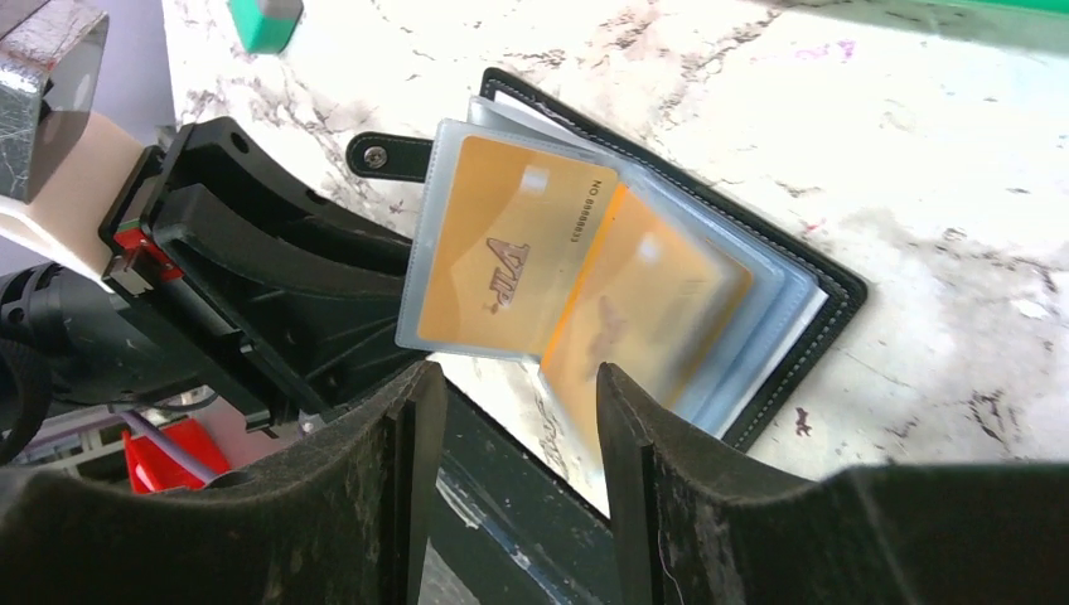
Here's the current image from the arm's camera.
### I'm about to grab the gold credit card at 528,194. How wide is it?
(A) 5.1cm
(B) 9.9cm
(A)

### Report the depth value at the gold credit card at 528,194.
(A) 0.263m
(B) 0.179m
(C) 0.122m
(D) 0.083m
(B)

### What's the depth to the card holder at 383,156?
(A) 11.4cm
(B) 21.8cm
(B)

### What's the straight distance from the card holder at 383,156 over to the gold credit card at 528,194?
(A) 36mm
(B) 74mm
(B)

